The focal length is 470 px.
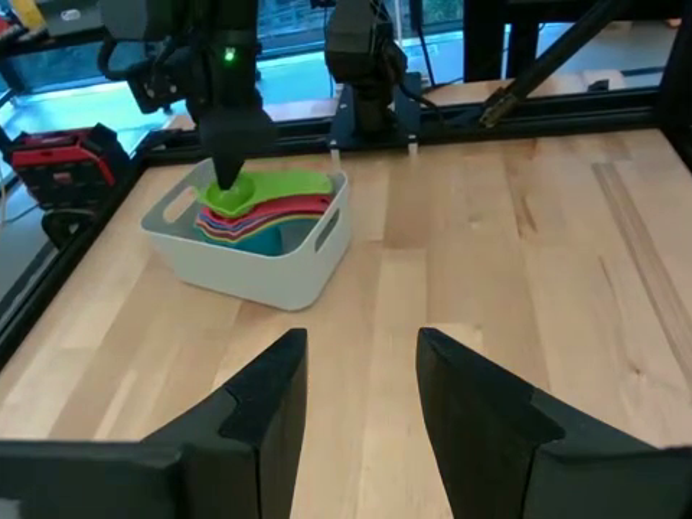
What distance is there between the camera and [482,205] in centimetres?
53.8

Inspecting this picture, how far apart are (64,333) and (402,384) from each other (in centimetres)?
36.4

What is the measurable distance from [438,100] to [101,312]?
553mm

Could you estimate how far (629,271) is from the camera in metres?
0.441

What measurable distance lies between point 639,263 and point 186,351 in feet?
1.426

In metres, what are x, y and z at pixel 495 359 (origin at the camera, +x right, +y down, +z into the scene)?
(0.123, 0.083, 0.393)

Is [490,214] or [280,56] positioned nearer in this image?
[490,214]

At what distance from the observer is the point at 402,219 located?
21.22 inches

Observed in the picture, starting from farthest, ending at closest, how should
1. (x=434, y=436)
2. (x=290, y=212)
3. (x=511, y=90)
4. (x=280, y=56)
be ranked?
(x=280, y=56) → (x=511, y=90) → (x=290, y=212) → (x=434, y=436)

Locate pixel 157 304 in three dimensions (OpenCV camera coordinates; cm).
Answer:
(-20.5, 4.9, 49.5)

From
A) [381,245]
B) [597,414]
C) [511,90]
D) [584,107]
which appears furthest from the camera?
[584,107]

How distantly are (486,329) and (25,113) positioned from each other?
3.988m

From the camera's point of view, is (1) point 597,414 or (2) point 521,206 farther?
(2) point 521,206

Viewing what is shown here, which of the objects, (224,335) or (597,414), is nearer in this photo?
(597,414)

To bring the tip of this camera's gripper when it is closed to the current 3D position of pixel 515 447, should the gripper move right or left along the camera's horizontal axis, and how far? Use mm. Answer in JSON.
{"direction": "right", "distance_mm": 19}

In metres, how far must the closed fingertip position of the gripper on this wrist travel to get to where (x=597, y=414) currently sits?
0.315

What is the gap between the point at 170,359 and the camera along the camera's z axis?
17.24 inches

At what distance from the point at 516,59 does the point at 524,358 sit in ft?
2.398

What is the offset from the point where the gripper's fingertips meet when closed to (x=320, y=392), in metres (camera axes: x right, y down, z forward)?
(-0.025, 0.092, 0.283)

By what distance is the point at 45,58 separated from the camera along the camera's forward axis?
334.0 centimetres

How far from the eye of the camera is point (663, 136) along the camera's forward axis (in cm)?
58.4

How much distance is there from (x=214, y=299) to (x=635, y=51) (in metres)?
2.719

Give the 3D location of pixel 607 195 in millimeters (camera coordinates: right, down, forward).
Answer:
(282, -69, 521)

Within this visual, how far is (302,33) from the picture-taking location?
3038mm

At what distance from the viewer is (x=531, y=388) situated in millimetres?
77

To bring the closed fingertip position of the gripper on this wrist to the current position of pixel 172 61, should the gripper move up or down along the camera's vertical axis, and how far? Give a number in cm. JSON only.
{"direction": "up", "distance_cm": 18.6}

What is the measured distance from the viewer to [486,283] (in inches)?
17.87
